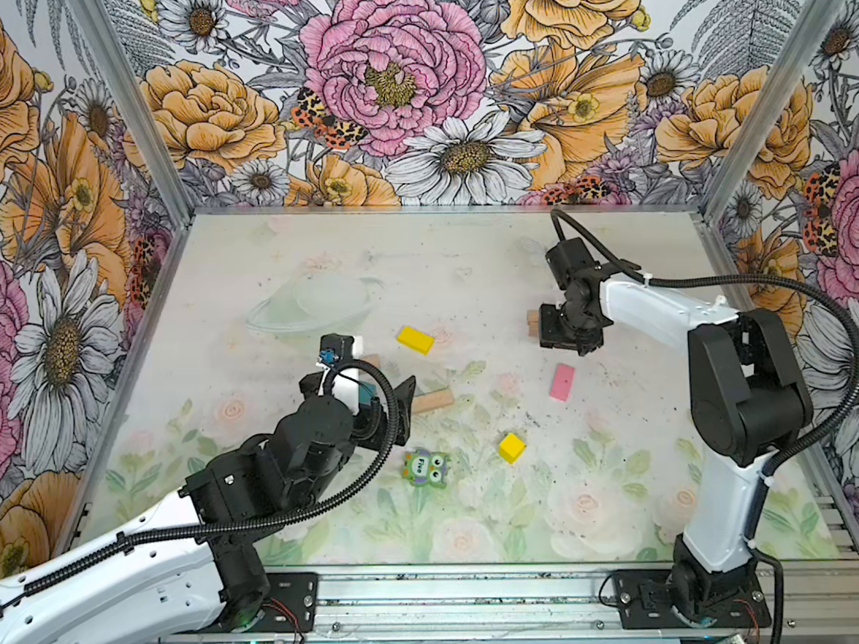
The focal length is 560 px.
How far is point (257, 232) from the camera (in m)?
1.220
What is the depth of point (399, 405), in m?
0.649
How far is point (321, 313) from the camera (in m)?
1.063
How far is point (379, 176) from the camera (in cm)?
121.3
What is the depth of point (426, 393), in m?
0.954
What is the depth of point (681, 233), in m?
1.228
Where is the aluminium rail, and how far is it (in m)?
(353, 601), 0.769 m
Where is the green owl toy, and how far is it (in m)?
(421, 466), 0.860 m
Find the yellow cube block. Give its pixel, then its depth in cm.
(512, 447), 87.6 cm
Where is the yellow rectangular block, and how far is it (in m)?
(408, 336), 1.027 m
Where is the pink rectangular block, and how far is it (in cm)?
(561, 385), 96.4 cm
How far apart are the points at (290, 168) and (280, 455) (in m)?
0.779
